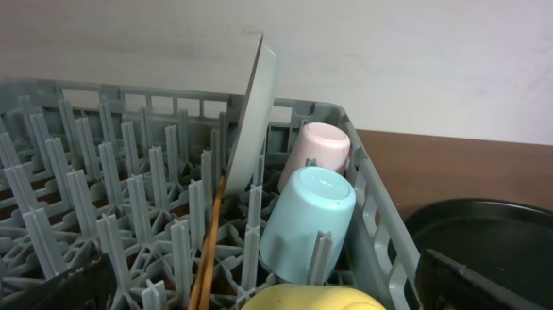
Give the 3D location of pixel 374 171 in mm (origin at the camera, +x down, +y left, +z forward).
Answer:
(15, -93, 294)

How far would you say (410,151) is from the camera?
1.872 feet

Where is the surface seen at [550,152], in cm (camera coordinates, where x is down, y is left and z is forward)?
(-0.6, -55.5, 63.1)

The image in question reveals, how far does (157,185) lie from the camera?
0.329 metres

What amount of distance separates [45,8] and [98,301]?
0.639 m

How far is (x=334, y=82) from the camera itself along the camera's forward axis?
59.3cm

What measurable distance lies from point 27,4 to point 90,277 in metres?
0.654

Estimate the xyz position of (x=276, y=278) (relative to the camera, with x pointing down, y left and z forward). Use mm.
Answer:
(112, 0, 275)

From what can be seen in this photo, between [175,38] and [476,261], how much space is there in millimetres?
560

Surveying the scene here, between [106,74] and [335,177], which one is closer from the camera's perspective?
[335,177]

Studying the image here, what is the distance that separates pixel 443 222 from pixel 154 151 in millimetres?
352

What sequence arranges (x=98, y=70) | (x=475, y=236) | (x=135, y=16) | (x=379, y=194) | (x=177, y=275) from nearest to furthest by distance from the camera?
(x=177, y=275), (x=379, y=194), (x=475, y=236), (x=135, y=16), (x=98, y=70)

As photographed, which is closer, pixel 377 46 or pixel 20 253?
pixel 20 253

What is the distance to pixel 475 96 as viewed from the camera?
607 millimetres

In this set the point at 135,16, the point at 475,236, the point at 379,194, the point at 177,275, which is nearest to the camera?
the point at 177,275

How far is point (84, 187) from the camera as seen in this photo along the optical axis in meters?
0.269

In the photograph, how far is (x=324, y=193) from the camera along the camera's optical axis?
24.3 centimetres

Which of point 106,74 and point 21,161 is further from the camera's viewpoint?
point 106,74

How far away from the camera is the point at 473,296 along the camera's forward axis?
2.79 inches

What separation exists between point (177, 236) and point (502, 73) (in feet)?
2.139

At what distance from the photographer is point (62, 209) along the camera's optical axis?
13.26 inches

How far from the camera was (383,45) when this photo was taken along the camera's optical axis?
0.560 metres

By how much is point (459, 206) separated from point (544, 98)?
397mm
